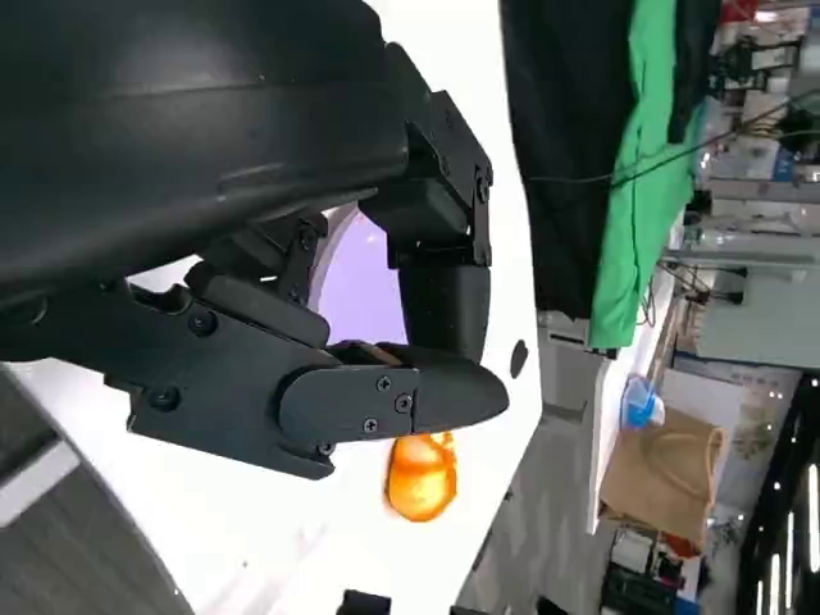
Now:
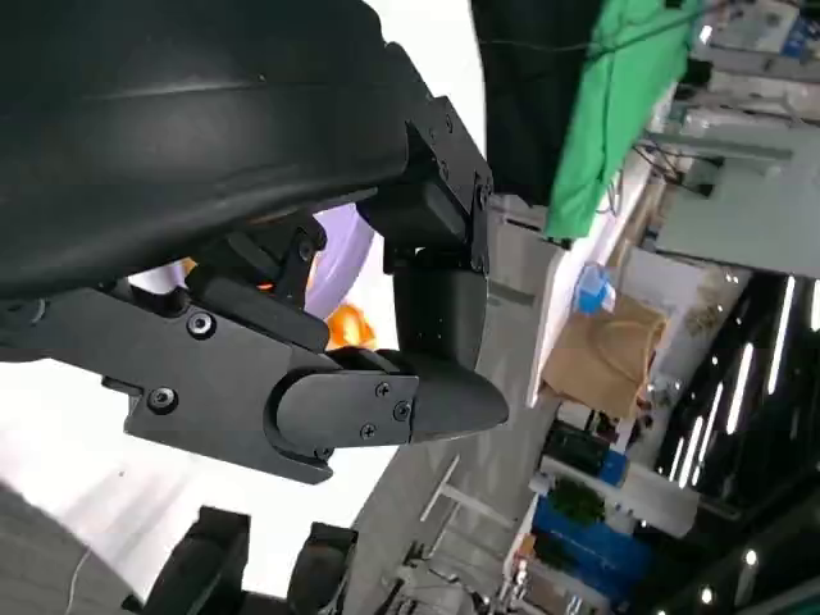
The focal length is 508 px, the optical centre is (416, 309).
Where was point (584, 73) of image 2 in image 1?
[612, 197]
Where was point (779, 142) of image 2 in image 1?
[797, 250]
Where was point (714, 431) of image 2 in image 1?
[796, 569]
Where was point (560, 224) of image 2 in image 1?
[603, 336]
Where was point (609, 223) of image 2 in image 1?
[645, 337]
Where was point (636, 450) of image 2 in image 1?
[708, 597]
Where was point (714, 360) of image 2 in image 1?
[776, 485]
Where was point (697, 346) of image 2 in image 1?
[754, 471]
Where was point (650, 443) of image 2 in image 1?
[723, 590]
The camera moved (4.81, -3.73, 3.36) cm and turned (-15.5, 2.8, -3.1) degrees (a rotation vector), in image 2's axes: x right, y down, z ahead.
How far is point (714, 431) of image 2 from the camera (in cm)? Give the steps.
Match in image 1: (796, 569)
Lens distortion: small
Corrected for the turn = (796, 569) rotated by (15.5, -2.8, 3.1) degrees = (717, 424)
Shift in y = 424 − 431 = -7 px, too small to triangulate
Depth by eye ≈ 524.7 cm
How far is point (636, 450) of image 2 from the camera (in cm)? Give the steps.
Match in image 1: (708, 597)
Lens distortion: small
Corrected for the turn = (708, 597) rotated by (15.5, -2.8, 3.1) degrees = (637, 444)
Shift in y = 444 − 450 = -6 px, too small to triangulate
Depth by eye ≈ 564.8 cm
